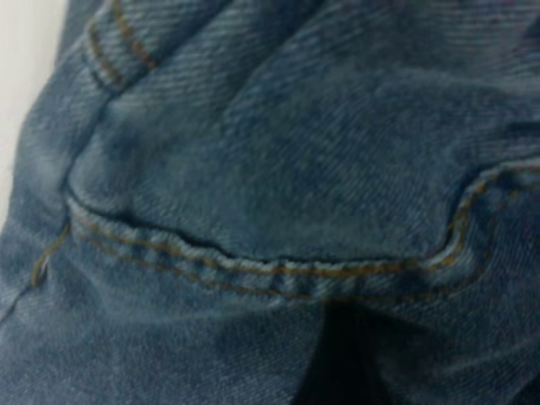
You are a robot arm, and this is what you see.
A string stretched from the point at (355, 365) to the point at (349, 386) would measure 0.006 m.
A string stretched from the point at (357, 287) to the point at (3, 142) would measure 0.118 m.
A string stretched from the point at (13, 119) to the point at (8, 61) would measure 0.017 m.
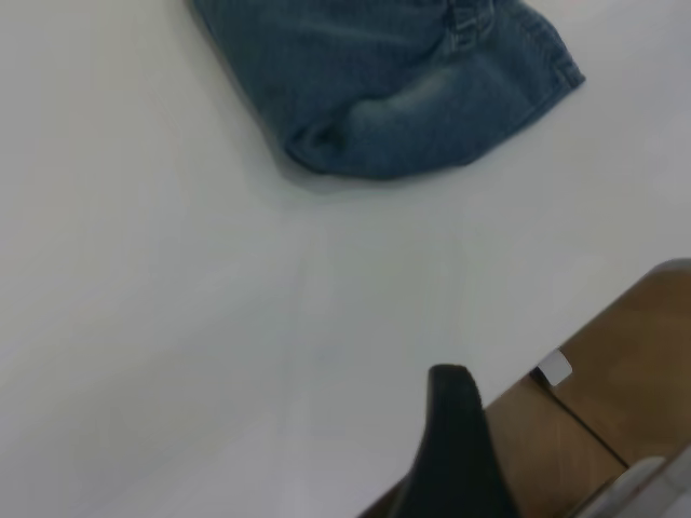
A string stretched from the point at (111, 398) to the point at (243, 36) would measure 0.287 m.
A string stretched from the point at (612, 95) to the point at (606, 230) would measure 0.136 m.
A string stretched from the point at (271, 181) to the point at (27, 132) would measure 0.183 m.
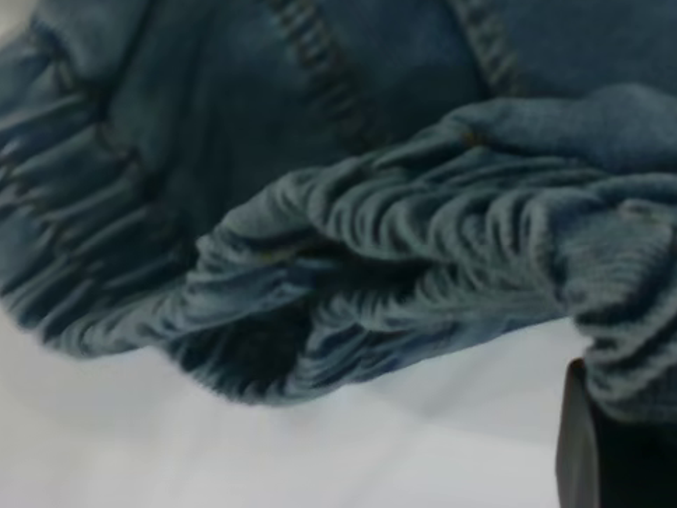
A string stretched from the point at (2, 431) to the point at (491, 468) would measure 0.149 m.
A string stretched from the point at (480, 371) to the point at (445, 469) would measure 0.034 m.
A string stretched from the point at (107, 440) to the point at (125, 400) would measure 0.012 m.
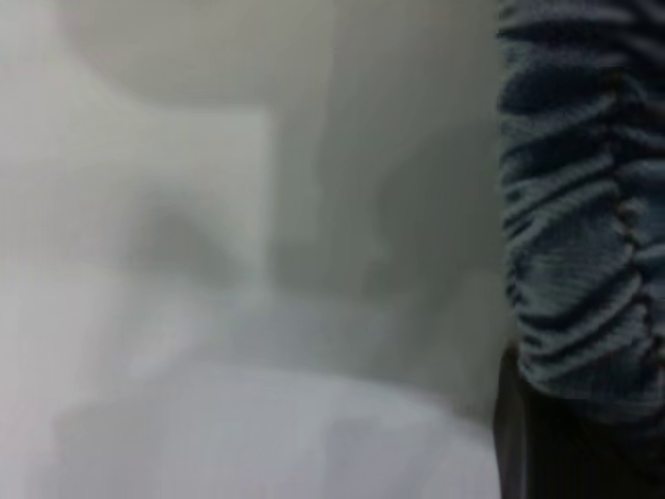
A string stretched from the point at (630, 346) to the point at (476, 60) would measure 0.053 m.
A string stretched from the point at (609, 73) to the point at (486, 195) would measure 0.031 m.
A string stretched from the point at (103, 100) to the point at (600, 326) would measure 0.087 m.
